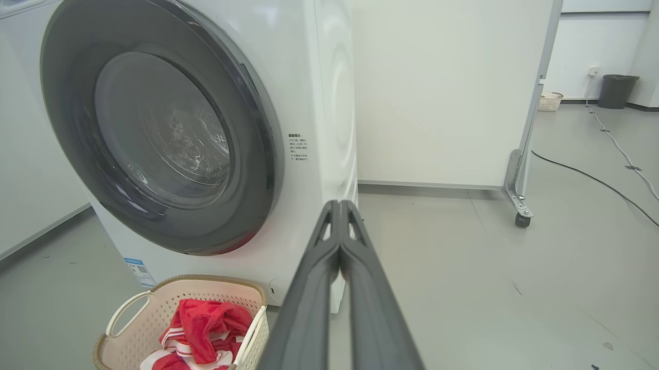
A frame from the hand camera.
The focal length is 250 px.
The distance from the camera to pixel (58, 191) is 99.9 centimeters.
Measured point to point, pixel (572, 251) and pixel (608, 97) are 229.6 centimeters apart.
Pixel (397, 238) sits 87.4 centimeters from the camera.
